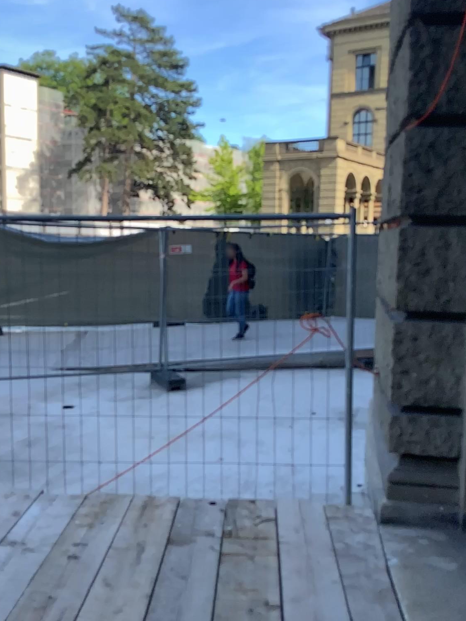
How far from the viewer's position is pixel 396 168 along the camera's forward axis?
137 inches

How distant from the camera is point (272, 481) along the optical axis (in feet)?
16.2

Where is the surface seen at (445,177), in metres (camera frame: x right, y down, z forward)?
(1.10, -0.69, 3.39)

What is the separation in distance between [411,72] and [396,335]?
1.39 m

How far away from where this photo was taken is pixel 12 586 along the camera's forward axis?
289cm

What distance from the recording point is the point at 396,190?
3489mm

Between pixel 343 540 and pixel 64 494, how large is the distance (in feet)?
5.37

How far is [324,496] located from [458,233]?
2129 mm

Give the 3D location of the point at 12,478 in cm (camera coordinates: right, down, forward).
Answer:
(-138, 105, 410)

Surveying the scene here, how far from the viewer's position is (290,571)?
3085 mm

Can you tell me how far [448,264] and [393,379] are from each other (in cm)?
68

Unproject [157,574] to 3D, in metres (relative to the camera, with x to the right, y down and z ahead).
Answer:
(-0.35, 1.21, 3.03)

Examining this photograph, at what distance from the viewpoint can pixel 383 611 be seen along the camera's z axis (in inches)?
109

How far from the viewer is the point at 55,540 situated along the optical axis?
3325 millimetres

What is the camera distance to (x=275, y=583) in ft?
9.75

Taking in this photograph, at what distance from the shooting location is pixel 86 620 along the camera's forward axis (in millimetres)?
2661
